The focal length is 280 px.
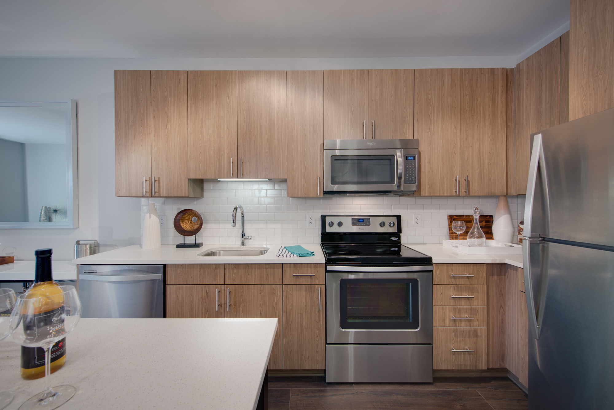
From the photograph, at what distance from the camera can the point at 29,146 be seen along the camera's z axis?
2680 millimetres

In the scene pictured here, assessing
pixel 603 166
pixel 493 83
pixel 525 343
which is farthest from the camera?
pixel 493 83

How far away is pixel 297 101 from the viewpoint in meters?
2.32

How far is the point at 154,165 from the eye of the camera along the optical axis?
2330 millimetres

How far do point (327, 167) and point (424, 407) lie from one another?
1.76m

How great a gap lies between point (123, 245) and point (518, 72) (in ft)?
12.4

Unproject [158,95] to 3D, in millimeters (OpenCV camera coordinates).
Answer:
(-1225, -905, 2309)

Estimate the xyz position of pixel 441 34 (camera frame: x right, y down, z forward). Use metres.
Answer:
(1.10, -1.40, 2.29)

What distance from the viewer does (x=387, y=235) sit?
2.59m

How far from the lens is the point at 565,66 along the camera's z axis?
71.5 inches

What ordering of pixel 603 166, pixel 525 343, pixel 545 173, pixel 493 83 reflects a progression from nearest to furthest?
pixel 603 166 → pixel 545 173 → pixel 525 343 → pixel 493 83

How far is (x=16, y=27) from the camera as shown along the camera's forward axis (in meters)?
2.22

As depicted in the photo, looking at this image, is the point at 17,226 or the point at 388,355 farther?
the point at 17,226

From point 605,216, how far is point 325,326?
1.60 meters

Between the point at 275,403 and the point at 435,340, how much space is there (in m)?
1.16

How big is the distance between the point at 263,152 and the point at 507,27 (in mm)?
2163

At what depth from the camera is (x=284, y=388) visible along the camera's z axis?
1949mm

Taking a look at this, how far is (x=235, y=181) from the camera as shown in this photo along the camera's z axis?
2609mm

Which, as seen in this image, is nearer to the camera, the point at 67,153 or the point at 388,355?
the point at 388,355

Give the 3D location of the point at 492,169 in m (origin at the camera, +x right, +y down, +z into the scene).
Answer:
(1.54, -0.29, 2.32)

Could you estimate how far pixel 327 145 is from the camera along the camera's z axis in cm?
228

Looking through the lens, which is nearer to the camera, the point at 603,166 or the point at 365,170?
the point at 603,166

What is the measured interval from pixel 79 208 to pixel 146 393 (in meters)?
2.85
